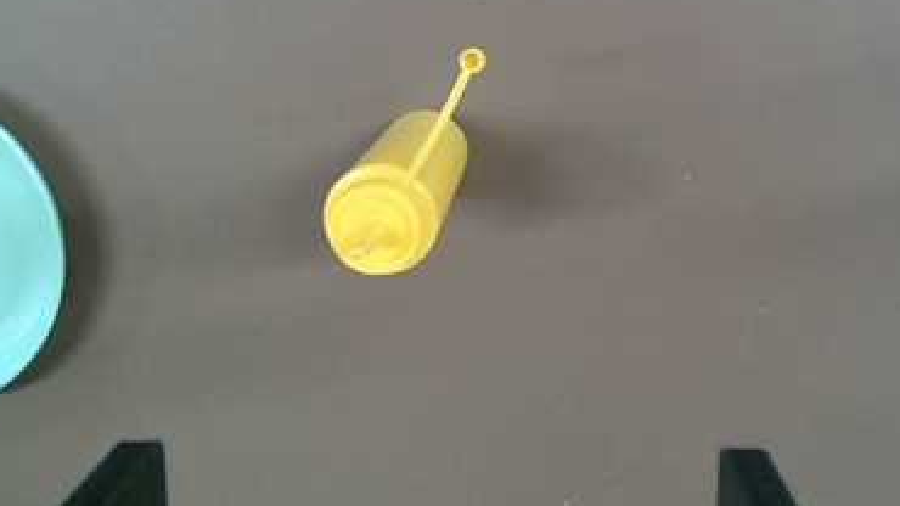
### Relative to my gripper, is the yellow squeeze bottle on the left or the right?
Left

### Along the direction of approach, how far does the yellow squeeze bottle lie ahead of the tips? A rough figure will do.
About 9 inches

